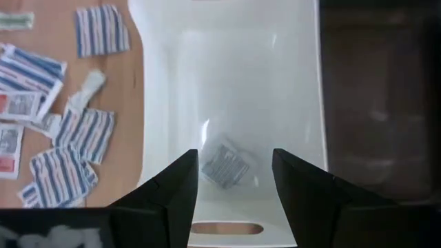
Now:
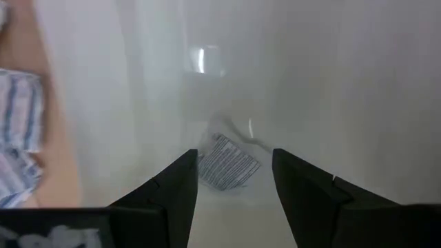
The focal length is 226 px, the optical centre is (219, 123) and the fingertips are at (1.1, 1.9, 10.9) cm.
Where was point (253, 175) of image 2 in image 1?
[244, 175]
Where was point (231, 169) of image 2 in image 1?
[230, 171]
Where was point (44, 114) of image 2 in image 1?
[110, 138]
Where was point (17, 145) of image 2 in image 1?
[88, 158]
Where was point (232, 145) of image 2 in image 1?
[230, 153]
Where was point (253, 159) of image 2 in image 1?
[244, 163]
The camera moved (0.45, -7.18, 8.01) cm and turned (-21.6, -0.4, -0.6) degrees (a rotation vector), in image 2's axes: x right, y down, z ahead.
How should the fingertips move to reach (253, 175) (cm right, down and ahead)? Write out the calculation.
In image 1: (244, 175)
Lens distortion: small
With the camera's turn undone = (244, 175) rotated by (21.6, 0.4, 0.6) degrees = (245, 89)
Parallax in y = 89 - 175 = -86 px
Pixels from centre = 89 - 123 = -34 px
Depth = (focal length * move down - pixels from centre * move ahead) / parallax = (226 * (-7.18) - (-34) * 8.01) / (-86) = (-1622.68 - (-272.34)) / (-86) = -1350.34 / (-86) = 15.7 cm
Right of the camera = (x - centre x) * depth / focal length = (253 - 219) * 15.7 / 226 = 2.4 cm
Down from the camera = (y - centre y) * depth / focal length = (175 - 123) * 15.7 / 226 = 3.6 cm
Offset = (right, down, depth) - fingertips = (2.4, 3.6, 15.7) - (1.1, 1.9, 10.9) = (1.3, 1.7, 4.8) cm
Would the fingertips close on that exact spot? no
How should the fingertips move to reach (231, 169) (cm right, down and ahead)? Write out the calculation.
In image 1: (230, 171)
Lens distortion: small
With the camera's turn undone = (230, 171) rotated by (21.6, 0.4, 0.6) degrees = (231, 85)
Parallax in y = 85 - 169 = -84 px
Pixels from centre = 85 - 123 = -38 px
Depth = (focal length * move down - pixels from centre * move ahead) / parallax = (226 * (-7.18) - (-38) * 8.01) / (-84) = (-1622.68 - (-304.38)) / (-84) = -1318.3 / (-84) = 15.7 cm
Right of the camera = (x - centre x) * depth / focal length = (231 - 219) * 15.7 / 226 = 0.8 cm
Down from the camera = (y - centre y) * depth / focal length = (169 - 123) * 15.7 / 226 = 3.2 cm
Offset = (right, down, depth) - fingertips = (0.8, 3.2, 15.7) - (1.1, 1.9, 10.9) = (-0.3, 1.3, 4.8) cm
Would the fingertips close on that exact spot? no
